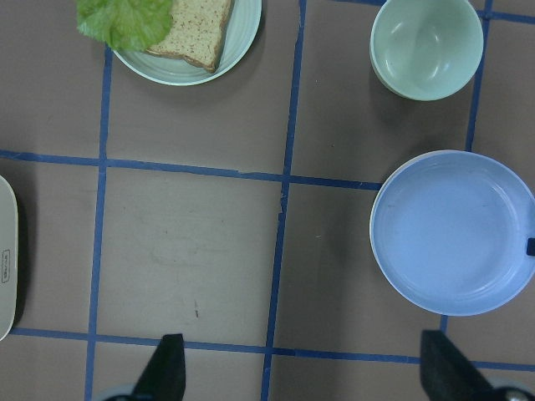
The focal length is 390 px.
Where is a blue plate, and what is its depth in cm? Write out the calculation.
Location: (456, 230)
Opposite edges: (452, 150), (452, 316)
Apparent size = 316 - 150 = 166 px
Physical size: about 21.2 cm
Distance = focal length * physical size / apparent size = 390 * 21.2 / 166 = 49.8 cm
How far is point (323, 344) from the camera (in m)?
0.538
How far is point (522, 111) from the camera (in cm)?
52.1
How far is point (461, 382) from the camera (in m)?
0.114
